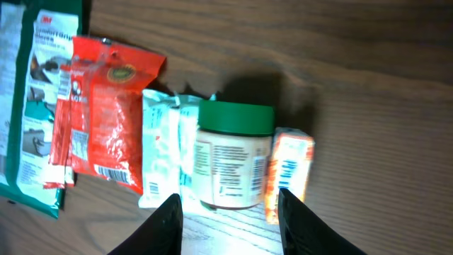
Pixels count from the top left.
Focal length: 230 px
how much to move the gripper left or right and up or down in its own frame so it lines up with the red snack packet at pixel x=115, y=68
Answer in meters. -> left 0.118, up 0.026
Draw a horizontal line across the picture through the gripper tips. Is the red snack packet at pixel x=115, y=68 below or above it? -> above
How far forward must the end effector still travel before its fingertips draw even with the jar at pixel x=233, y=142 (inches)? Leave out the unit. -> 3.0
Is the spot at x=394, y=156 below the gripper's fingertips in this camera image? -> no
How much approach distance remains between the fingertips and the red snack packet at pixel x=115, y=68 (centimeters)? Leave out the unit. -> 17.8
